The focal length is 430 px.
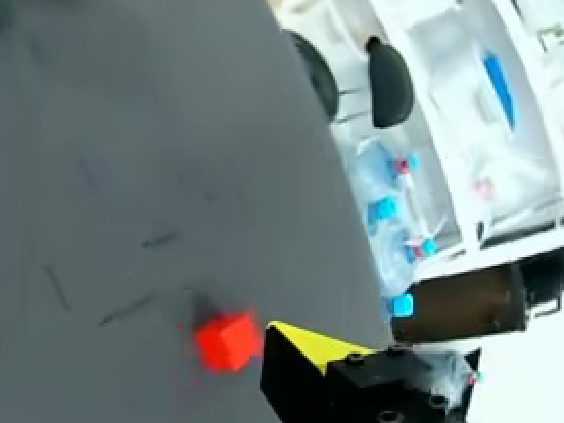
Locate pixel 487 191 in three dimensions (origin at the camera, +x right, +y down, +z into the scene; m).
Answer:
(0.810, -0.058, 1.536)

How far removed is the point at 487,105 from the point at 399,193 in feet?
1.335

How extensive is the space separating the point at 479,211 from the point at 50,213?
149.3cm

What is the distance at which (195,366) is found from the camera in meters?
0.283

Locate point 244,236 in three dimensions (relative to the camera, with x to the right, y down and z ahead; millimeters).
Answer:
(-30, 19, 340)

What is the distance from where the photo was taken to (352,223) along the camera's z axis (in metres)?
0.464

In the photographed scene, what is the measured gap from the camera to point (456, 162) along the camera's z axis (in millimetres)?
1388

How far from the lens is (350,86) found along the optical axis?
1438 millimetres

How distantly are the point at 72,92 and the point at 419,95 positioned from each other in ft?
4.071

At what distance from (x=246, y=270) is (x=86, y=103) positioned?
0.173 m

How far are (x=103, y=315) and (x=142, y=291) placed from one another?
0.032 m

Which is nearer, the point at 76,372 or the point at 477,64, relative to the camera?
the point at 76,372

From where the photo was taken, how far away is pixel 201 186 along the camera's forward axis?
1.044 feet

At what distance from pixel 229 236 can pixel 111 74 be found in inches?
5.90

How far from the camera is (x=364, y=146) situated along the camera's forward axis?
1.314 m

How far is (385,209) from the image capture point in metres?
1.161

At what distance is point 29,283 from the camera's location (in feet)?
0.687

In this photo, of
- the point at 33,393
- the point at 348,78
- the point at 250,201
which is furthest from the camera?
the point at 348,78

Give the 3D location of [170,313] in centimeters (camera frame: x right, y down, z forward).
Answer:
(-7.1, 6.9, 27.6)

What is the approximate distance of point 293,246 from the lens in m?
0.383

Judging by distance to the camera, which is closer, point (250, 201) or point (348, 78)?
point (250, 201)

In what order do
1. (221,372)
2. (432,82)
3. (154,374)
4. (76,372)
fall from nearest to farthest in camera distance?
(76,372)
(154,374)
(221,372)
(432,82)
